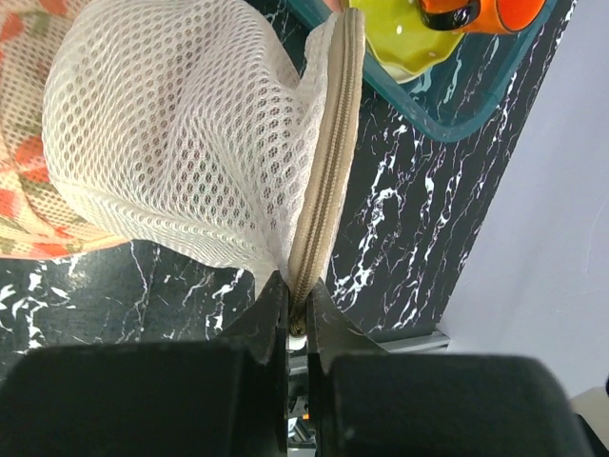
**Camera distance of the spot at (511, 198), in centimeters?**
approx. 62.6cm

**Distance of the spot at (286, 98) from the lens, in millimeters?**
approx. 126mm

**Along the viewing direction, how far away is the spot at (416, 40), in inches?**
approx. 14.4in

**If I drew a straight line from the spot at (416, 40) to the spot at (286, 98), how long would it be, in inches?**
approx. 12.0in

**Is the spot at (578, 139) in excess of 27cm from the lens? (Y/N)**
Y

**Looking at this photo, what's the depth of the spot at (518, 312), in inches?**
approx. 24.3in

